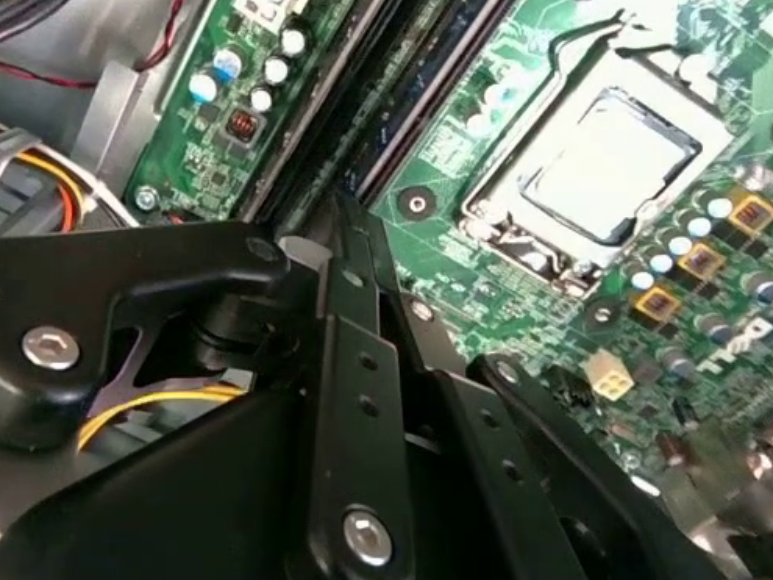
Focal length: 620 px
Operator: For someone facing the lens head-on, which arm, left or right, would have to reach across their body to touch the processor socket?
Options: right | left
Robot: right
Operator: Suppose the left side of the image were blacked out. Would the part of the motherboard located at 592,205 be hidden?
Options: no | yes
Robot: no
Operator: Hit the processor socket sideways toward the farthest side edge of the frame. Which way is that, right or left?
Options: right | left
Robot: left
